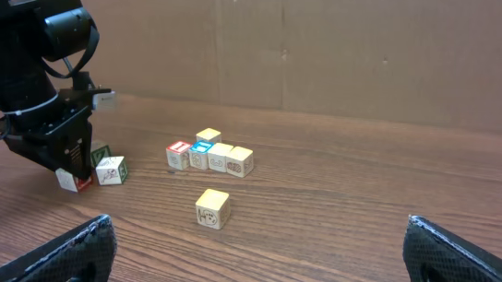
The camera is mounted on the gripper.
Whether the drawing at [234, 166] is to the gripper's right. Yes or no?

No

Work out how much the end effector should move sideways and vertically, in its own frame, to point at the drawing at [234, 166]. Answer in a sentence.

The in-plane displacement from the gripper axis to the drawing at [234, 166] amounts to 1.4 in to the left and 6.5 in down.

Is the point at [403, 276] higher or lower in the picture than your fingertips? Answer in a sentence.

In the picture, the point at [403, 276] appears lower than the fingertips.

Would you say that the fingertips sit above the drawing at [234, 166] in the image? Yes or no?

No.

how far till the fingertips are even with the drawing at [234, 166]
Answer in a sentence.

The gripper's remaining advance to be level with the drawing at [234, 166] is 11.5 in.

